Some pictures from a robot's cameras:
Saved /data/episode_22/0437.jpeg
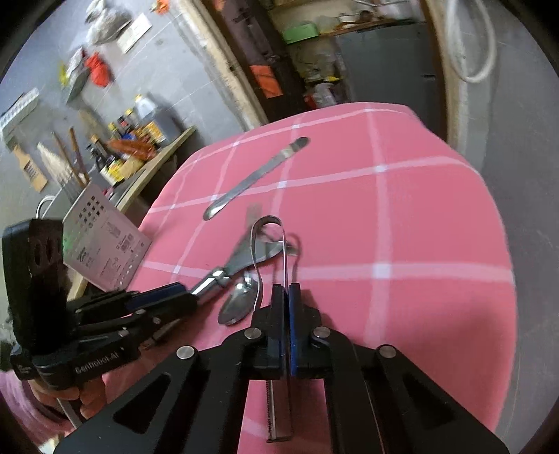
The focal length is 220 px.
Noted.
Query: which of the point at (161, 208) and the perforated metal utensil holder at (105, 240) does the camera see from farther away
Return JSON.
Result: {"answer": "point at (161, 208)"}
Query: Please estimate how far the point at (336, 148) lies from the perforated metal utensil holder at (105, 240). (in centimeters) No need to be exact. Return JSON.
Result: {"answer_cm": 31}
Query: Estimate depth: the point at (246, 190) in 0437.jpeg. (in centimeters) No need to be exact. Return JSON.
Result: {"answer_cm": 24}
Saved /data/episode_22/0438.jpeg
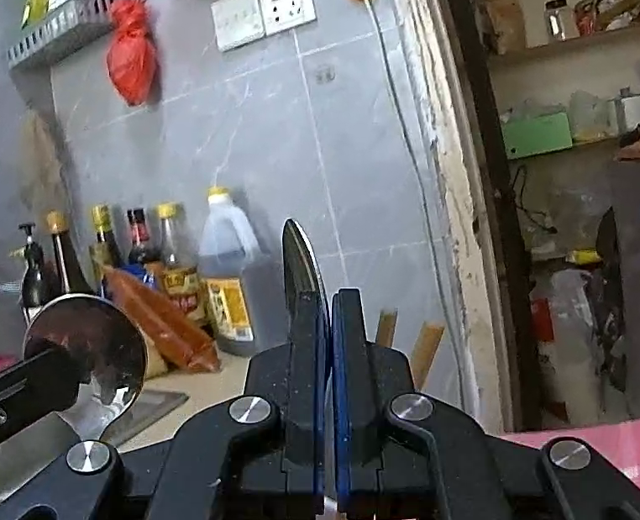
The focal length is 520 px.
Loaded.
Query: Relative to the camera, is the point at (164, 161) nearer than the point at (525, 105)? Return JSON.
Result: {"answer": true}
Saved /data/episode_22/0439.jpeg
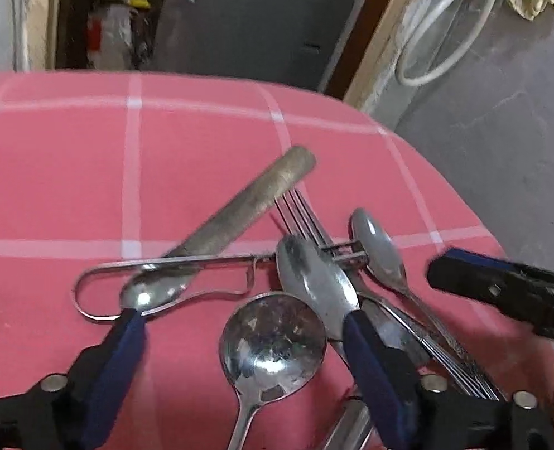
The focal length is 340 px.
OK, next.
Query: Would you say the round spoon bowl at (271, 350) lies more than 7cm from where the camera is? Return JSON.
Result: {"answer": true}
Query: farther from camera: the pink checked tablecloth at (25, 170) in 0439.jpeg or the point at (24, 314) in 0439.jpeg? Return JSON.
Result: {"answer": "pink checked tablecloth at (25, 170) in 0439.jpeg"}
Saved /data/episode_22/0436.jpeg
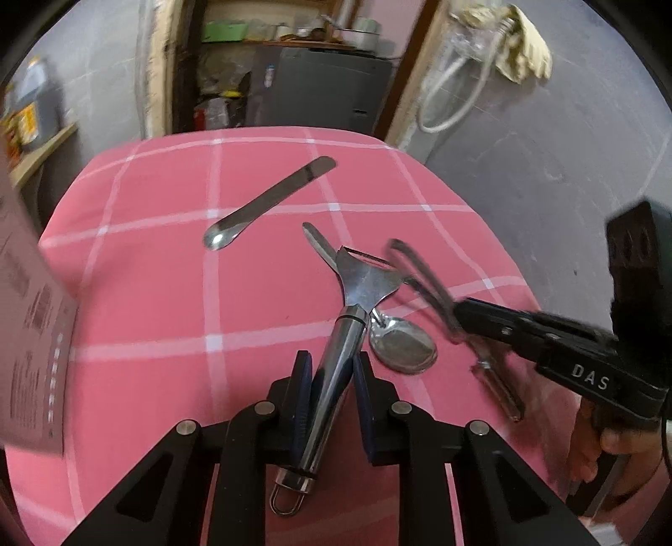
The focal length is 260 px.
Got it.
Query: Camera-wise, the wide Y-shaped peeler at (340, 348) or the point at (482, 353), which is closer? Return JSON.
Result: {"answer": "wide Y-shaped peeler at (340, 348)"}
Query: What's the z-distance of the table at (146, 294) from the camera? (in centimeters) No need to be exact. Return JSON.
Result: {"answer_cm": 13}
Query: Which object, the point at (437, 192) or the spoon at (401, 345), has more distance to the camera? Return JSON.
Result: {"answer": "point at (437, 192)"}
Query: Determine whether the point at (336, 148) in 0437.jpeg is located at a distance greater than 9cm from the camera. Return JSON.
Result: {"answer": true}
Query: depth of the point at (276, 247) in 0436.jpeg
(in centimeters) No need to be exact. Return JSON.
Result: {"answer_cm": 18}
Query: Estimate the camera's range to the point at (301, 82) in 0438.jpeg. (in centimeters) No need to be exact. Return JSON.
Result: {"answer_cm": 72}
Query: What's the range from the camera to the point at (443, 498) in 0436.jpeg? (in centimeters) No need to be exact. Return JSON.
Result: {"answer_cm": 4}
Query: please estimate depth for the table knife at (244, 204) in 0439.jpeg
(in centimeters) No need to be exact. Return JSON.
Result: {"answer_cm": 19}
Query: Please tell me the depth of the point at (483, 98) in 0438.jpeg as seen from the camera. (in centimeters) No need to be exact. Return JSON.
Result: {"answer_cm": 144}
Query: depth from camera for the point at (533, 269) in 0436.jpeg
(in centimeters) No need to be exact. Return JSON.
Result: {"answer_cm": 50}
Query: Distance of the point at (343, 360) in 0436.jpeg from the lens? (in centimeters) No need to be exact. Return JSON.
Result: {"answer_cm": 12}
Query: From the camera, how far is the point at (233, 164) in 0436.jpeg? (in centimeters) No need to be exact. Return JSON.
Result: {"answer_cm": 21}
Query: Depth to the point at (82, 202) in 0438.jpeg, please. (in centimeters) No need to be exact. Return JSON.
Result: {"answer_cm": 97}
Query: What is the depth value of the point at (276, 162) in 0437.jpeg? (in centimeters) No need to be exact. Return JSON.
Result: {"answer_cm": 24}
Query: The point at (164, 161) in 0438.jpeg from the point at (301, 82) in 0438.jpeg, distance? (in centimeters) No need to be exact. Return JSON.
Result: {"answer_cm": 29}
